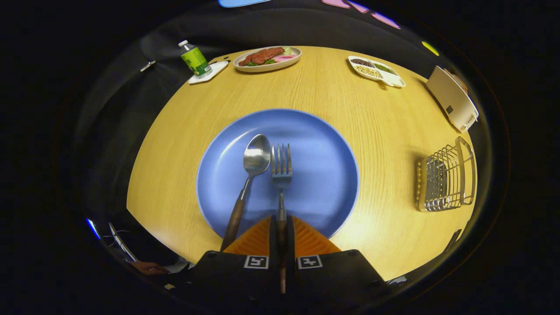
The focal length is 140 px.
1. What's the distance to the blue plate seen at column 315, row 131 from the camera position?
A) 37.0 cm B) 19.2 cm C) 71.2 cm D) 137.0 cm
B
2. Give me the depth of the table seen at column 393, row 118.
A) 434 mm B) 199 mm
B
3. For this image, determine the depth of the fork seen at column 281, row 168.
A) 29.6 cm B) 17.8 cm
B
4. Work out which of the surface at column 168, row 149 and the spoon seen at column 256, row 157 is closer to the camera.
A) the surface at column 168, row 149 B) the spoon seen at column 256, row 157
B
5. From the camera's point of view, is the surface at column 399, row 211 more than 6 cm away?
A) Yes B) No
A
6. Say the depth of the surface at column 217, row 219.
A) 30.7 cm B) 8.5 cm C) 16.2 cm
C
